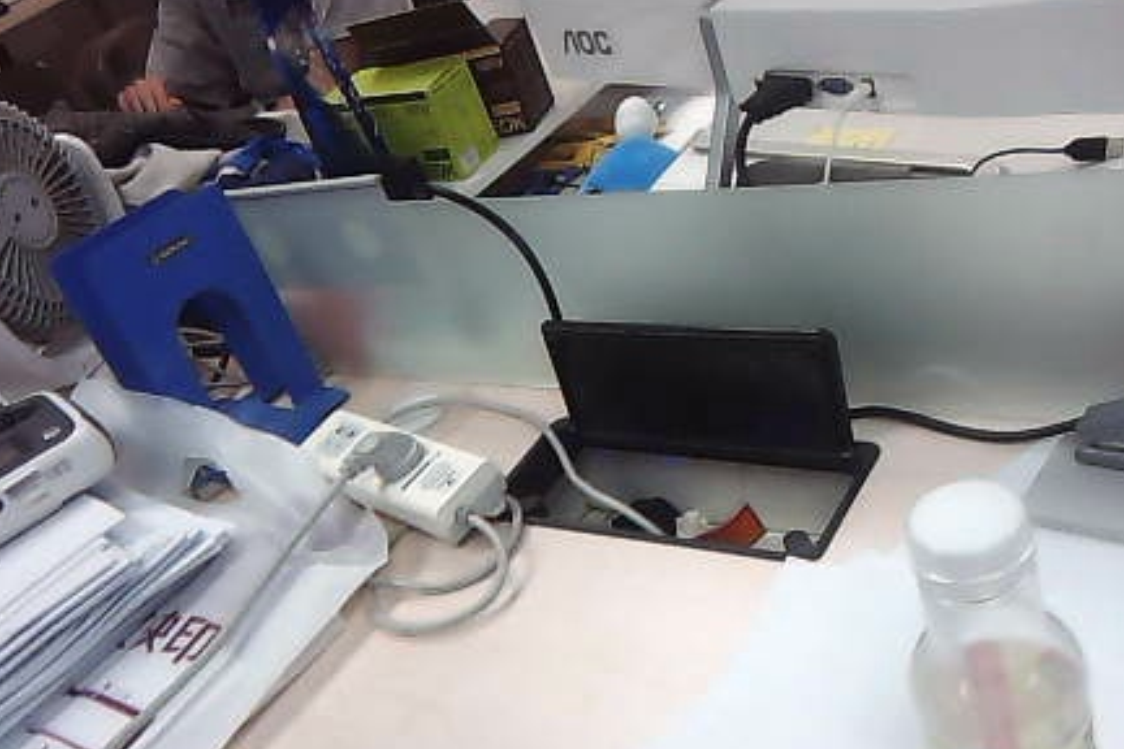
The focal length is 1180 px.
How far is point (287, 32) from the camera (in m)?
1.00
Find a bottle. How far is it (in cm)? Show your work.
Location: (997, 682)
Opposite edges: (924, 721), (1086, 683)
Apparent size = sqrt((1086 - 924)^2 + (721 - 683)^2) = 166 px
True size ≈ 5.8 cm
Distance = focal length * true size / apparent size = 1180 * 5.8 / 166 = 41.2 cm
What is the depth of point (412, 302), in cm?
94.5
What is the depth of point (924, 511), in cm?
39.6
